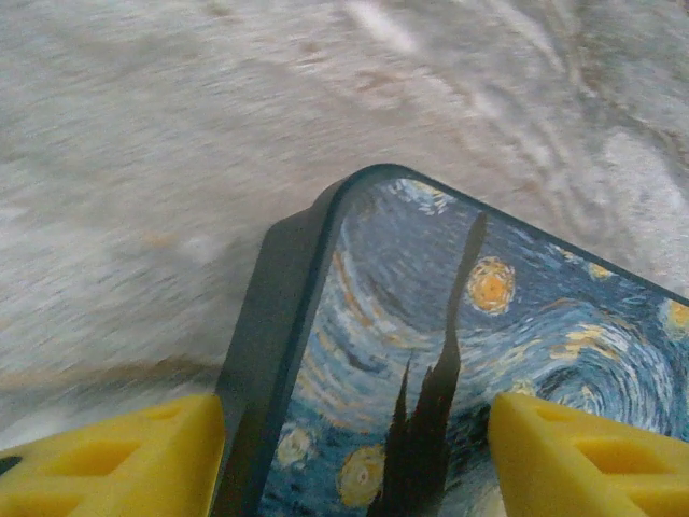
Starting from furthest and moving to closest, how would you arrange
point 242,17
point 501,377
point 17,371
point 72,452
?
point 242,17, point 17,371, point 501,377, point 72,452

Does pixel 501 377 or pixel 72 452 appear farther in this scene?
pixel 501 377

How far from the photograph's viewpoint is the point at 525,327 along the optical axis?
0.321ft

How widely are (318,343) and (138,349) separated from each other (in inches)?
3.18

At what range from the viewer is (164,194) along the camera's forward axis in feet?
0.446

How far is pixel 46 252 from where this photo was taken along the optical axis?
12.3 cm

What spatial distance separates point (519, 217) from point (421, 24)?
9.5cm

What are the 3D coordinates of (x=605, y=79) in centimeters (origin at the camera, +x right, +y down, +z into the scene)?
(13.6, -9.6, 22.2)

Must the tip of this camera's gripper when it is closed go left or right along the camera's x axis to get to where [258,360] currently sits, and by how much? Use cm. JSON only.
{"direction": "left", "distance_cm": 2.1}

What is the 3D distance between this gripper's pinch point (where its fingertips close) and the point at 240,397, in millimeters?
27

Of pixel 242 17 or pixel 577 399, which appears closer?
pixel 577 399

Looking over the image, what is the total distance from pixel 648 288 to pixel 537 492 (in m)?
0.074

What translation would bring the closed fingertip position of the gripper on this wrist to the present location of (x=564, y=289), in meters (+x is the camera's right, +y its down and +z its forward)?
(0.051, -0.028, 0.009)

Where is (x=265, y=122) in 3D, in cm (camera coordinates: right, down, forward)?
(-3.0, -4.9, 15.0)

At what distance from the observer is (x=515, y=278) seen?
0.317ft

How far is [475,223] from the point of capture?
9.3cm

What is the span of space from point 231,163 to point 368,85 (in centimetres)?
6.3

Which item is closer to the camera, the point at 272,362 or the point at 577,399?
the point at 272,362

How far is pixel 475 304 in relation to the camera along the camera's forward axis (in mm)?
93

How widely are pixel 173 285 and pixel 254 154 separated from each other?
0.052m

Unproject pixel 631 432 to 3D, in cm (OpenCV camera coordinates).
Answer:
(4.8, 2.9, 7.0)

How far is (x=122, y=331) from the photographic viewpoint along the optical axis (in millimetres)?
130

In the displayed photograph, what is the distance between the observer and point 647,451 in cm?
6.5

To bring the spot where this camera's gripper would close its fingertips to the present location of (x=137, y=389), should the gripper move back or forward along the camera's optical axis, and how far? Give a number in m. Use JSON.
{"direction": "forward", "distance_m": 0.039}

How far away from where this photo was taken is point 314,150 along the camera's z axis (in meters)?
0.157

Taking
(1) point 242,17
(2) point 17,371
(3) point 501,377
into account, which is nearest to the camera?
(3) point 501,377

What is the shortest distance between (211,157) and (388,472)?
110 mm
